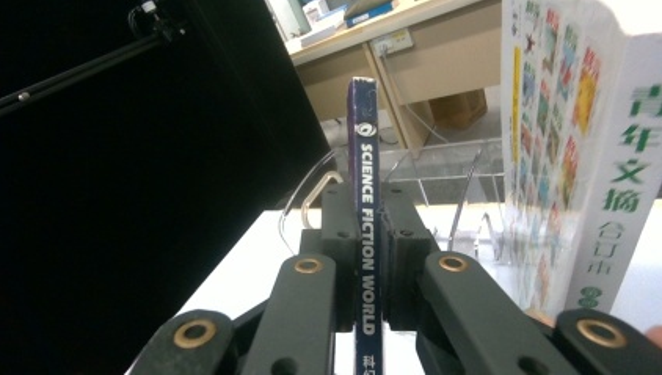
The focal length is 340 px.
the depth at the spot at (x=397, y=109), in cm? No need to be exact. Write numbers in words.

One hundred seventy-three centimetres.

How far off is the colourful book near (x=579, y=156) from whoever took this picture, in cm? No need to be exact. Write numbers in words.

Thirteen centimetres.

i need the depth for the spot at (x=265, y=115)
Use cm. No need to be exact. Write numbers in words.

One hundred fifty-seven centimetres.

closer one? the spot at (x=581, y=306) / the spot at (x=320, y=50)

The spot at (x=581, y=306).

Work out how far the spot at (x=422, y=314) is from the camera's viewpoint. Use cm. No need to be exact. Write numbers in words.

Eight centimetres.

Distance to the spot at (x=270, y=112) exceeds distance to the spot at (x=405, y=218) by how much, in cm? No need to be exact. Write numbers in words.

One hundred forty-seven centimetres.

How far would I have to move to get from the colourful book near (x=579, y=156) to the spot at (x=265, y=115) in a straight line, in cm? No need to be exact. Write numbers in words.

One hundred fifty-two centimetres.

